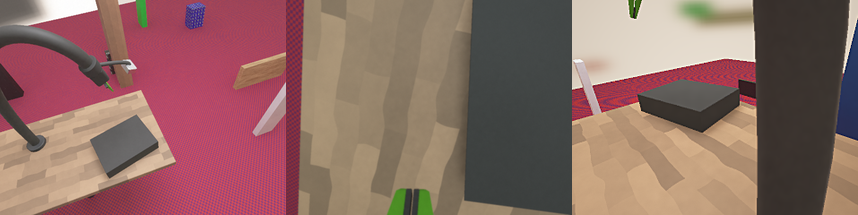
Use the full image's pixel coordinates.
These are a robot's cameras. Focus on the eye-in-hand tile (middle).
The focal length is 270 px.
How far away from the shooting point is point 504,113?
30.6 cm

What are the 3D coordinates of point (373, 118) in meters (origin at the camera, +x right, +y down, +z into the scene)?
(-0.086, 0.017, 0.415)

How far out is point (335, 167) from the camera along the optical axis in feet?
1.532

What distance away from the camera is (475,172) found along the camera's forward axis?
34.2 cm

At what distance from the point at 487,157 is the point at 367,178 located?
0.227 meters

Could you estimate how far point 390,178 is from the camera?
45.0 centimetres

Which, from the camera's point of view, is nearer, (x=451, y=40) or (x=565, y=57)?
(x=565, y=57)

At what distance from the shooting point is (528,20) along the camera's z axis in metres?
0.266

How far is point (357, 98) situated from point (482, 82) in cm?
20.0

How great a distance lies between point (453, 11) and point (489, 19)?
0.074 m

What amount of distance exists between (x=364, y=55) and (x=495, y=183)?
0.245m

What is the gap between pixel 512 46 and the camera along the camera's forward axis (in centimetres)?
27.8

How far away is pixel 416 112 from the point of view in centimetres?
39.5

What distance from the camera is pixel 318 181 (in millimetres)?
488

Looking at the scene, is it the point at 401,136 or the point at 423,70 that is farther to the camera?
the point at 401,136

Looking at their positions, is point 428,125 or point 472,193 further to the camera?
point 428,125

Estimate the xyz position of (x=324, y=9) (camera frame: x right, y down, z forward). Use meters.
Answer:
(-0.141, -0.133, 0.368)

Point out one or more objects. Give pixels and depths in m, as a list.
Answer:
- box [520,105]: 0.299 m
